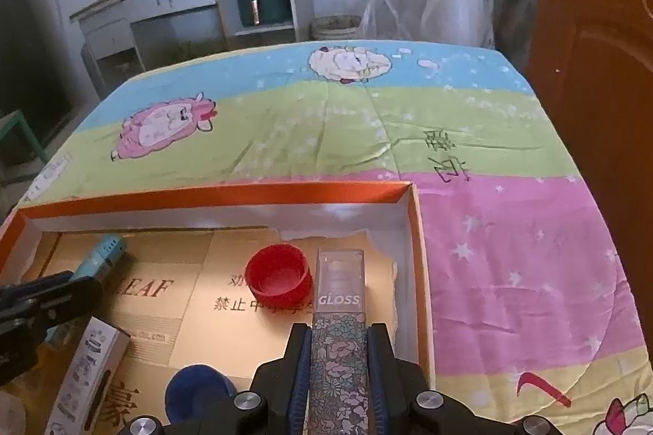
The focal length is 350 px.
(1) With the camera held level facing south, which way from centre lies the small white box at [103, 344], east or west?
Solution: east
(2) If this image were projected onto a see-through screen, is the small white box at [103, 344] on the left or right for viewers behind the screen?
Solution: right
